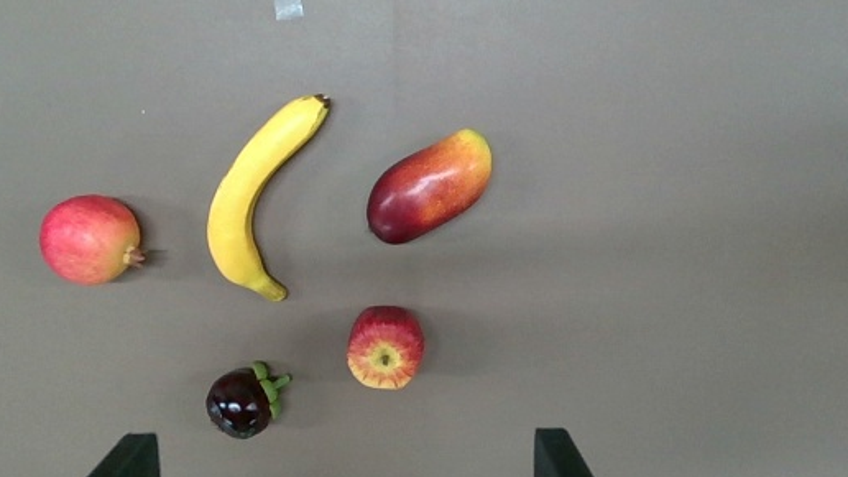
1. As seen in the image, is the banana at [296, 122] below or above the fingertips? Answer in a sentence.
In the image, the banana at [296, 122] is above the fingertips.
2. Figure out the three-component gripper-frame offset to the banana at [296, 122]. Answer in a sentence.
I'd say 7.0 cm to the left, 9.8 cm up and 38.0 cm forward.
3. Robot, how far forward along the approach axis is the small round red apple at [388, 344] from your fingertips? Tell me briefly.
Approx. 36.3 cm.
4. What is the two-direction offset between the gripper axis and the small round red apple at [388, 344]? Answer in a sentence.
The alignment correction needed for the small round red apple at [388, 344] in the end effector's frame is 0.7 cm to the right and 8.7 cm down.
